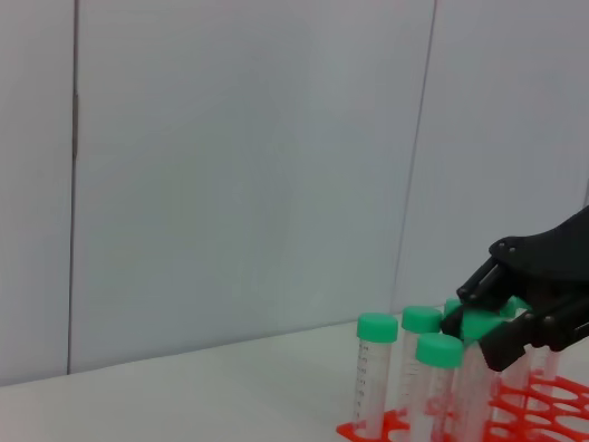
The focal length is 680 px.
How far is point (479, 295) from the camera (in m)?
0.356
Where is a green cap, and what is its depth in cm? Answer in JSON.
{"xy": [377, 328], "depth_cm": 35.1}
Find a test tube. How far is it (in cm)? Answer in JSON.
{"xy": [438, 354], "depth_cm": 32.4}
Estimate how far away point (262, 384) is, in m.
0.559
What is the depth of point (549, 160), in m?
0.874
